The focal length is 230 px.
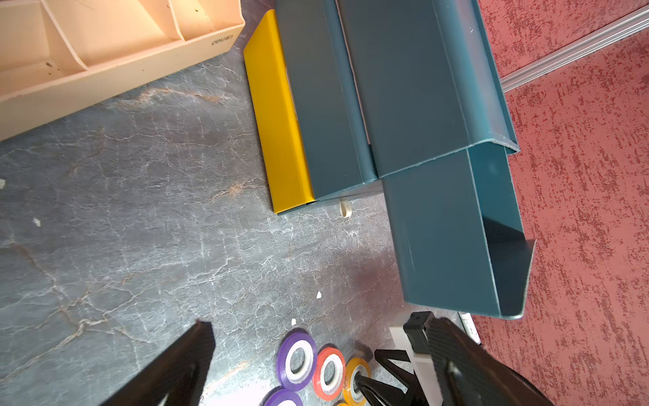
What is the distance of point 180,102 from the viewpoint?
23.6 centimetres

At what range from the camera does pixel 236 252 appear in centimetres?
24.4

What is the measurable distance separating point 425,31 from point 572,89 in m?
0.794

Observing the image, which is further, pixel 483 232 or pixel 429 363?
pixel 429 363

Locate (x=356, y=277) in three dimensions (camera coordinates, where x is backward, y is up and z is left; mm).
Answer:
(-365, -113, -55)

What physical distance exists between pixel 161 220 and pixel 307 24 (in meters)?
0.210

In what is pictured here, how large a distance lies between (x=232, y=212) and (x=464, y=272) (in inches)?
8.54

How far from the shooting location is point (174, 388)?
2.84 inches

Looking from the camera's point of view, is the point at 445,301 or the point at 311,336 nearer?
the point at 445,301

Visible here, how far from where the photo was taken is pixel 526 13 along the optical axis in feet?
1.677

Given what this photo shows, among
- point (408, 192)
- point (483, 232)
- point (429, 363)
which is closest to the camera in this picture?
point (483, 232)

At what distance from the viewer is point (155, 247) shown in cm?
19.7

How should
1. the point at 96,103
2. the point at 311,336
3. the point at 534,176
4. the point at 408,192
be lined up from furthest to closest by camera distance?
the point at 534,176 > the point at 311,336 > the point at 96,103 > the point at 408,192

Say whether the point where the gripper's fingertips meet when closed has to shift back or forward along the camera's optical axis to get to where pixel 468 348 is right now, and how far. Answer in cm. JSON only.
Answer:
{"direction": "back", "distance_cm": 2.1}

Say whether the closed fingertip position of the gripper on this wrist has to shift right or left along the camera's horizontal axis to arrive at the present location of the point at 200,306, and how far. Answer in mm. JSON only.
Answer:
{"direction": "left", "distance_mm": 112}

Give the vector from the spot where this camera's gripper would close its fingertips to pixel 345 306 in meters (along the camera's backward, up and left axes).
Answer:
(-0.241, -0.094, -0.035)

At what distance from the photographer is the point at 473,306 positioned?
0.136 meters

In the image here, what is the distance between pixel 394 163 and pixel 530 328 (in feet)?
2.601

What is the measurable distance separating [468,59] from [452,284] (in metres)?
0.126

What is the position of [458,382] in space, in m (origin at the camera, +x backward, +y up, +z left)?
(-0.081, -0.061, -0.049)

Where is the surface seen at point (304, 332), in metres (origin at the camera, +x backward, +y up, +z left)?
(-0.280, -0.151, 0.021)

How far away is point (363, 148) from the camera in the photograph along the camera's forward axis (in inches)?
7.03

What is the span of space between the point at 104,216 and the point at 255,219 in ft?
0.419

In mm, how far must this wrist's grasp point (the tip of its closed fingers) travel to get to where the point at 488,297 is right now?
102

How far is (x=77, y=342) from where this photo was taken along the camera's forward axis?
157 mm

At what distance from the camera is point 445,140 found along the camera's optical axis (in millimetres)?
137
